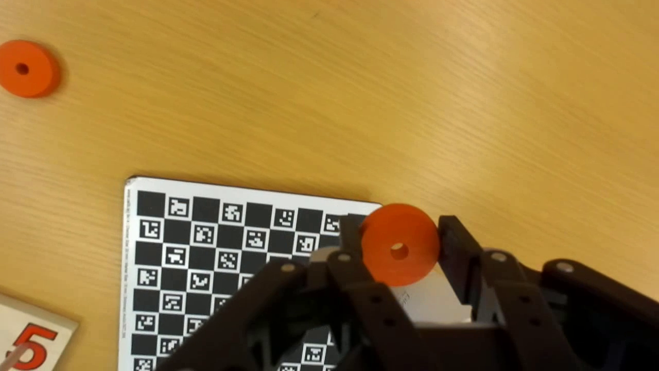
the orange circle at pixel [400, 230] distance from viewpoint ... 0.16 m
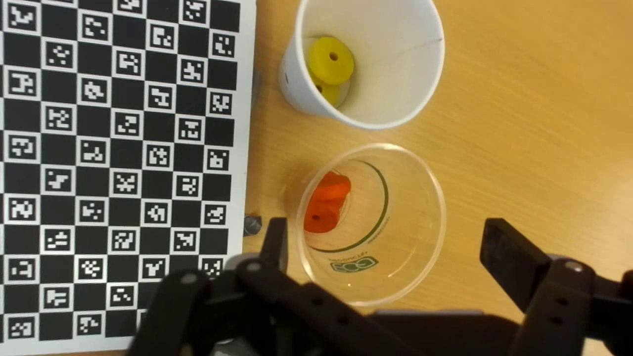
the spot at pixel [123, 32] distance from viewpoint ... 0.23 m
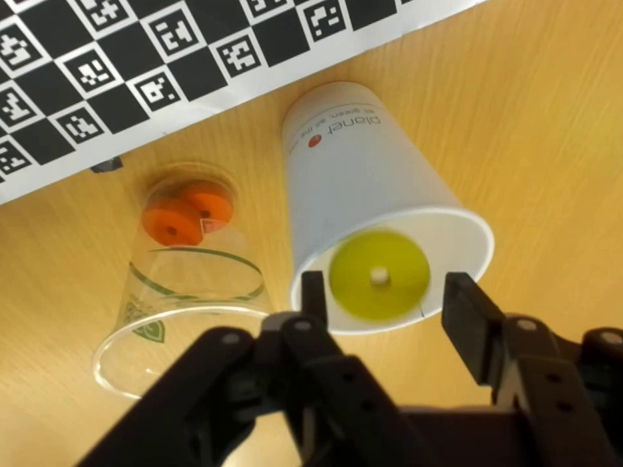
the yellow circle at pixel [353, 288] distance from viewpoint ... 0.19 m
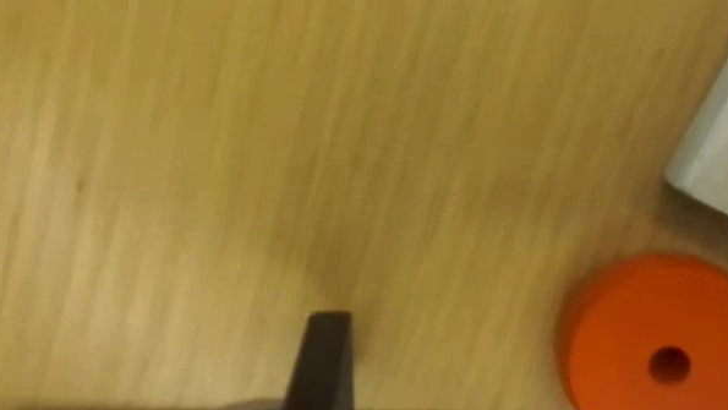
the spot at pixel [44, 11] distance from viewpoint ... 0.15 m
